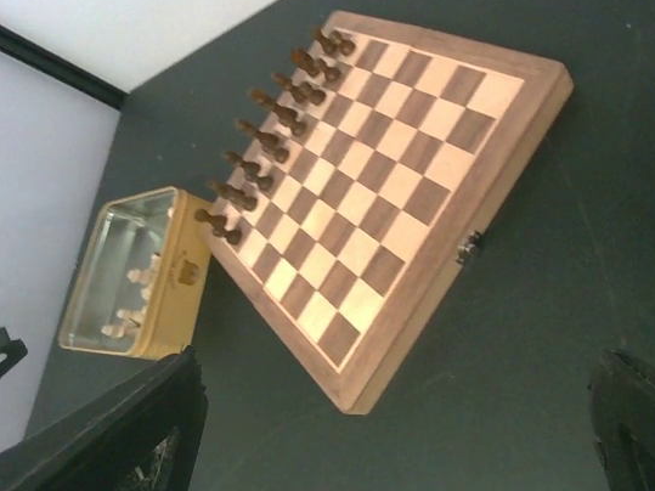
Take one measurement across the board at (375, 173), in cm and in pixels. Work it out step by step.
Real span ≈ 28.8 cm
Endpoints: (276, 333), (461, 37)
Span in pixels = √((461 − 276)² + (333 − 37)²) = 349 px
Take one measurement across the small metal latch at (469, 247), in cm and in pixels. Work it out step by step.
Real span ≈ 2.7 cm
Endpoints: (456, 261), (482, 236)
Span in pixels = √((482 − 456)² + (261 − 236)²) = 36 px
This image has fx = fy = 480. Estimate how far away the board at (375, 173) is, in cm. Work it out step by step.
Depth = focal length × real span / span in pixels = 480 × 28.8 / 349 = 39.6 cm
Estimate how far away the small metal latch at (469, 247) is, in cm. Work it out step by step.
Depth = focal length × real span / span in pixels = 480 × 2.7 / 36 = 36.0 cm
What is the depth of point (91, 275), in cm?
59.8
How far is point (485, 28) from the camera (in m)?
0.410
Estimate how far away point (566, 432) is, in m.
0.269
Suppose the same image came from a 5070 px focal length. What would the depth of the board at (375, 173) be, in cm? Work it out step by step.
Depth = focal length × real span / span in pixels = 5070 × 28.8 / 349 = 418.4 cm
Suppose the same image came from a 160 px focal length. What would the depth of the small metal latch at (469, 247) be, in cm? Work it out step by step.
Depth = focal length × real span / span in pixels = 160 × 2.7 / 36 = 12.0 cm
